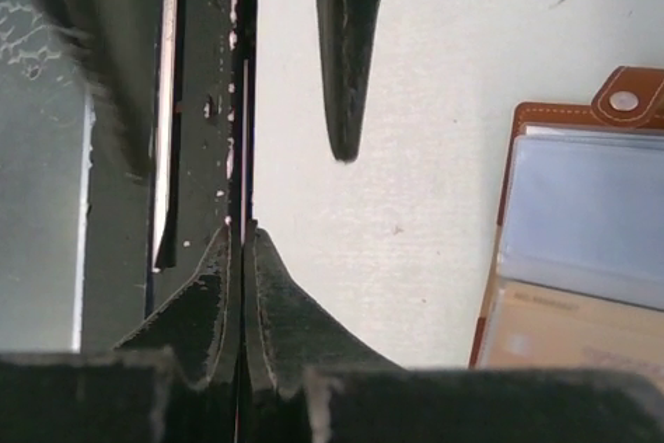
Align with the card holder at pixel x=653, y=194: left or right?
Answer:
right
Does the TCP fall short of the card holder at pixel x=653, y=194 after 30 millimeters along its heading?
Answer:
yes
